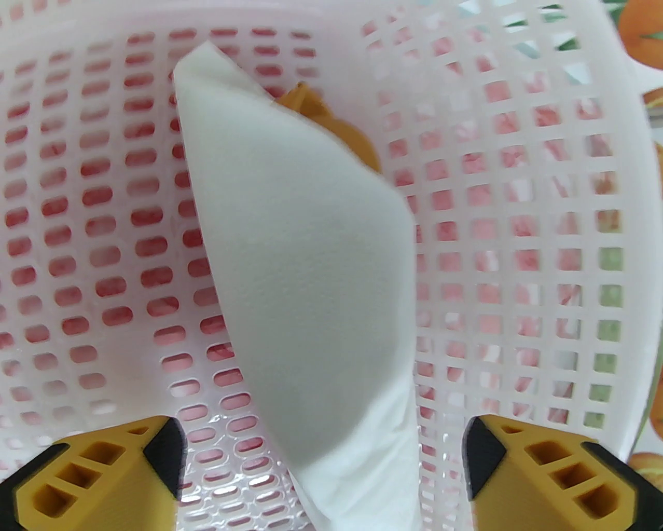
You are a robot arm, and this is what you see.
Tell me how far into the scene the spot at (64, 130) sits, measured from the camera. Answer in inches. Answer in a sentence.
The spot at (64, 130) sits about 3.1 inches away.
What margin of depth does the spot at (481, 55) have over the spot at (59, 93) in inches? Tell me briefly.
Estimated 1.0 inches.
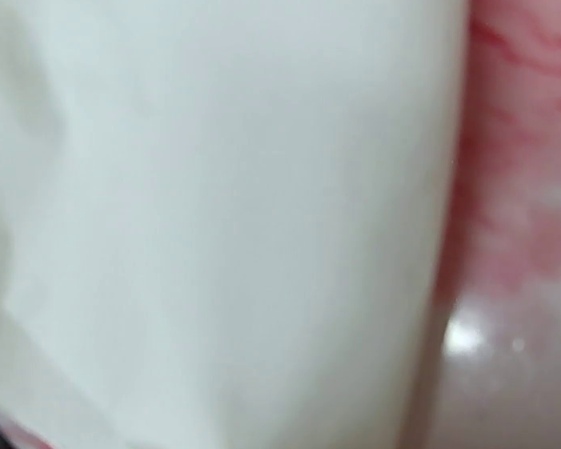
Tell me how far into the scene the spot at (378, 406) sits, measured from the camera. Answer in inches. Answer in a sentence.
The spot at (378, 406) sits about 2.9 inches away.
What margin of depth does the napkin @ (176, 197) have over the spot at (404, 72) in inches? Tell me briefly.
Estimated 1.0 inches.
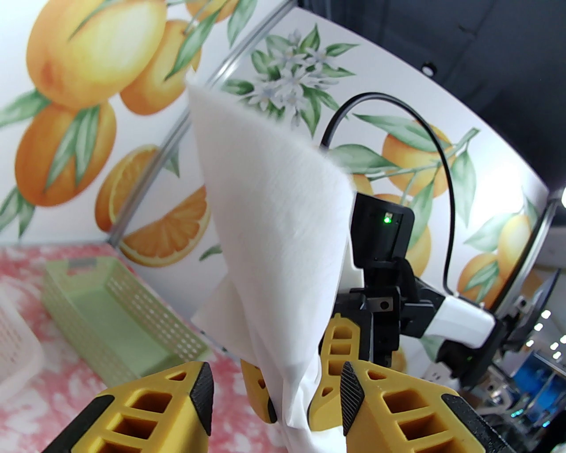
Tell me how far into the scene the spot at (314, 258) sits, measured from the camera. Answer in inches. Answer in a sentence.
The spot at (314, 258) sits about 4.1 inches away.
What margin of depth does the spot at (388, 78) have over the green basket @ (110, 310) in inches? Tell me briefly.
Estimated 6.6 inches.
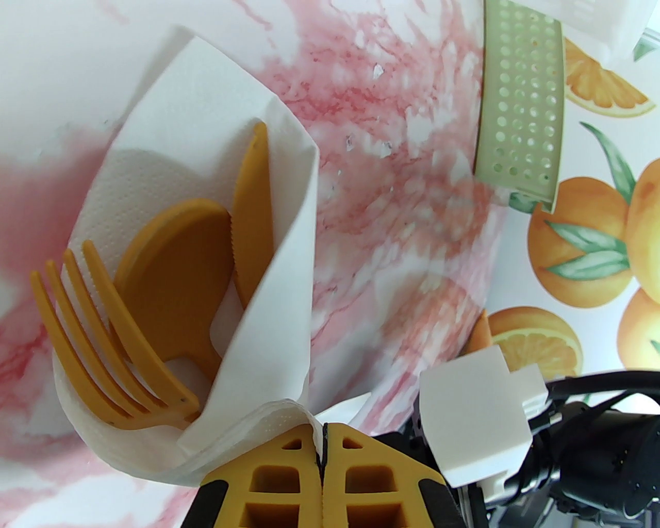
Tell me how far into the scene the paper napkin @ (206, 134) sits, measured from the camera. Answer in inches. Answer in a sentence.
The paper napkin @ (206, 134) sits about 3.0 inches away.
